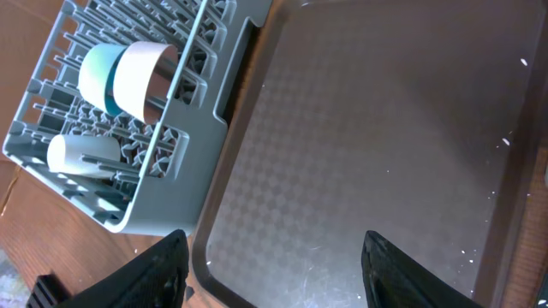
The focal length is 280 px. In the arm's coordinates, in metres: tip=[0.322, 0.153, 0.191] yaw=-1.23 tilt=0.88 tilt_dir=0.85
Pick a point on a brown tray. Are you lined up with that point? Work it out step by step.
Brown tray: at (392, 86)
Going straight down, the gripper lands at: (381, 247)
Offset right in the picture ~ 0.029 m
Offset up in the picture ~ 0.159 m
Picture right, in the arm's axes = (cos(yaw), sin(yaw)) = (cos(-1.23), sin(-1.23)) = (0.334, -0.942)
Picture up, in the arm's axes = (-sin(yaw), cos(yaw)) = (0.942, 0.334)
Move = offset right * picture right + offset up * picture up = 0.029 * (0.334, -0.942) + 0.159 * (0.942, 0.334) = (0.159, 0.026) m
New position = tip + move = (0.322, 0.153) + (0.159, 0.026) = (0.481, 0.179) m
Distance to move = sqrt(0.159**2 + 0.026**2) = 0.161 m
Lined up (within 0.02 m)? 0.161 >= 0.02, so no
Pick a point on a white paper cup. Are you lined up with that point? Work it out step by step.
White paper cup: at (141, 85)
Going straight down, the gripper lands at: (381, 247)
Offset right in the picture ~ -0.240 m
Offset up in the picture ~ 0.187 m
Picture right, in the arm's axes = (cos(yaw), sin(yaw)) = (cos(-1.23), sin(-1.23)) = (0.334, -0.942)
Picture up, in the arm's axes = (-sin(yaw), cos(yaw)) = (0.942, 0.334)
Move = offset right * picture right + offset up * picture up = -0.240 * (0.334, -0.942) + 0.187 * (0.942, 0.334) = (0.096, 0.289) m
New position = tip + move = (0.322, 0.153) + (0.096, 0.289) = (0.418, 0.442) m
Distance to move = sqrt(0.096**2 + 0.289**2) = 0.305 m
Lined up (within 0.02 m)? 0.305 >= 0.02, so no
